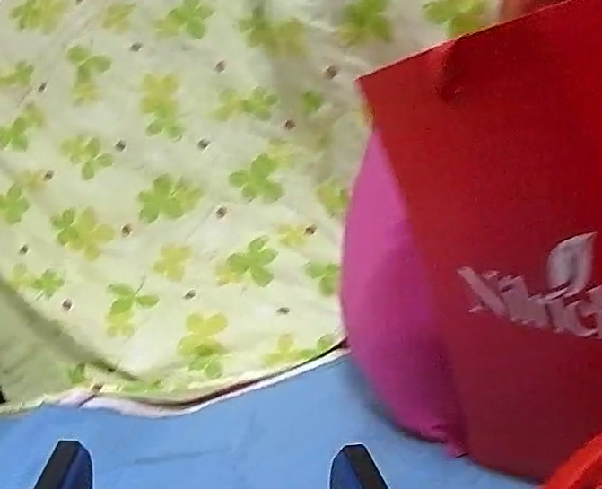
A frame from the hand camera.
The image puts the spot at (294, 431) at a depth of 618 mm.
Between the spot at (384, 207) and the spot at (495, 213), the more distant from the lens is the spot at (384, 207).
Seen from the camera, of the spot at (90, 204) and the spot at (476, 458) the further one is the spot at (90, 204).
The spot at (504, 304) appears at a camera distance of 328 mm.
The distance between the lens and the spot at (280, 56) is 937 mm.
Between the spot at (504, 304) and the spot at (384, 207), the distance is 244 mm.
